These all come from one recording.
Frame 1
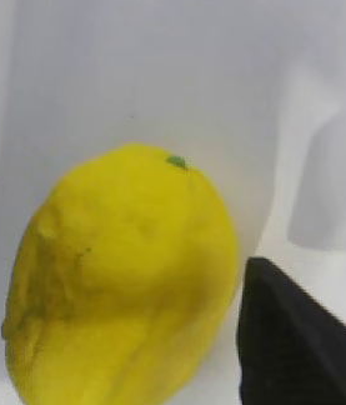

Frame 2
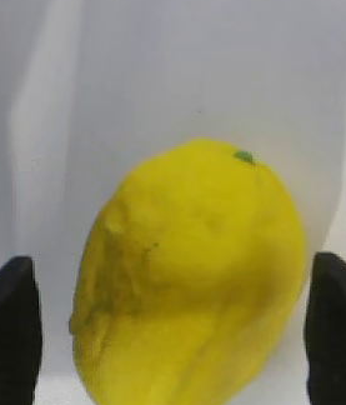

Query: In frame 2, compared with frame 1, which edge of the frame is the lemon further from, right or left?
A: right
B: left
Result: B
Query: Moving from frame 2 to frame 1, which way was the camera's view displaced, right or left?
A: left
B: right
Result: B
